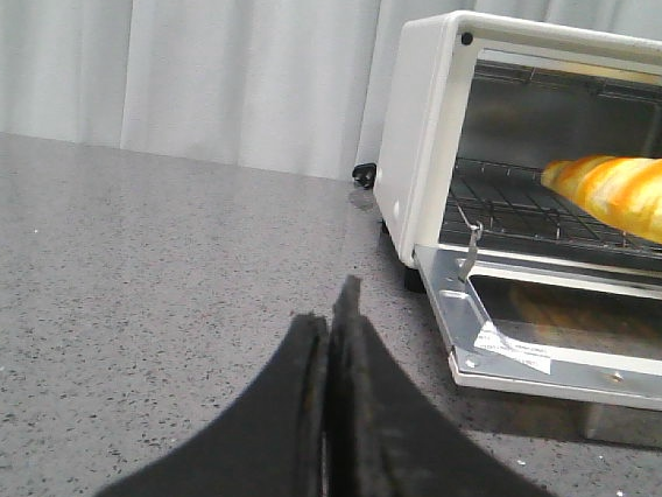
Tell me the distance from the viewpoint to the spot at pixel (393, 212). [inches] No need to be exact. Tell me briefly. Answer: 19in from the camera.
Measure the spot at pixel (640, 382) to the spot at pixel (416, 57), straight line. [inches] No need to be exact. Tell me briefly. Answer: That's roughly 11in.
How far back from the lens is the spot at pixel (425, 91)? [inches] No need to be exact. Tell me briefly. Answer: That's 15in.
How far back from the lens is the spot at pixel (640, 382)? [inches] No need to be exact. Tell me briefly. Answer: Around 11in.
